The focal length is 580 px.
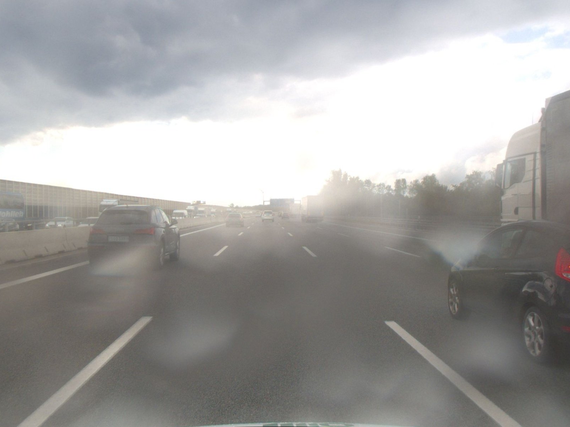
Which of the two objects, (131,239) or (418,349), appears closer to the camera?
(418,349)

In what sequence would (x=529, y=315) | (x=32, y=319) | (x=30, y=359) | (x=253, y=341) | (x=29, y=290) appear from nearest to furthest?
(x=30, y=359) → (x=529, y=315) → (x=253, y=341) → (x=32, y=319) → (x=29, y=290)

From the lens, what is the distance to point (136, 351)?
6266mm

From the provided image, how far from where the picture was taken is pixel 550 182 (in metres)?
13.5

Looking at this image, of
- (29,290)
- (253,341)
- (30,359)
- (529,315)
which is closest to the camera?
(30,359)

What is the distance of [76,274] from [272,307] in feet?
20.0

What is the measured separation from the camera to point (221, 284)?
479 inches

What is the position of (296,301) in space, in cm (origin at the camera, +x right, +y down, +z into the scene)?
(20, 144, 979)

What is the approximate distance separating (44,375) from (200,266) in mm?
10645

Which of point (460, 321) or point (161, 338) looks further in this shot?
point (460, 321)

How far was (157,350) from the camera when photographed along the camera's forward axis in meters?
6.43

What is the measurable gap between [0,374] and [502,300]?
5556 mm

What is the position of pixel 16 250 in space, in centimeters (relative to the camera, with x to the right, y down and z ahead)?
(-768, 102, 1639)

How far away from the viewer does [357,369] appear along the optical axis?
568 cm

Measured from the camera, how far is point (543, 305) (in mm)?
6065

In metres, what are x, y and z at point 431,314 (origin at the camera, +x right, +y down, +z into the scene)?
(2.20, 1.45, 8.68)

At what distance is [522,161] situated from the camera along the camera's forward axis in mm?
14687

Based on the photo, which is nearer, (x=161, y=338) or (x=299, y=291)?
(x=161, y=338)

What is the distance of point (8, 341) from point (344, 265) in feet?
35.3

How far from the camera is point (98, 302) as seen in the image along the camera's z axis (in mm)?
9516

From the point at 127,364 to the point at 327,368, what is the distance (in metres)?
2.03

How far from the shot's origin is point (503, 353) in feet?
20.8

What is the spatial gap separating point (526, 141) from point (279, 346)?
35.1 ft
